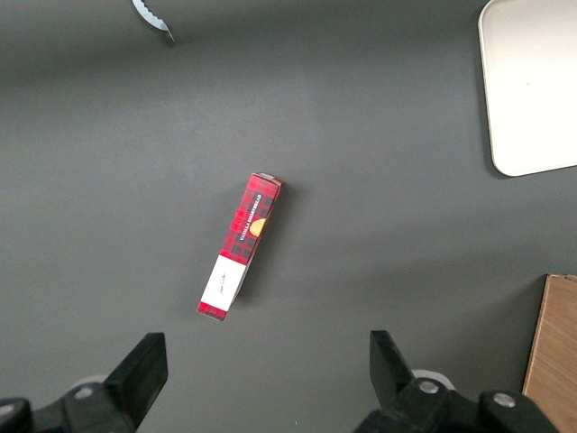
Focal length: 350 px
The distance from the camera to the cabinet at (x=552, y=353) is 0.534 m.
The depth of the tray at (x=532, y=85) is 0.516 m.
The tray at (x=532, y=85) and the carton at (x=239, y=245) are 0.491 m apart.
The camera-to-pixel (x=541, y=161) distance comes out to 0.531 m.
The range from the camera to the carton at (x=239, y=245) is 0.477 m.
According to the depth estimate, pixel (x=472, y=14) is 0.503 m from the camera.
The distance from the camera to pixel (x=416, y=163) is 0.535 m.
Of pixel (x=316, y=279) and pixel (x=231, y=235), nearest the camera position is pixel (x=231, y=235).
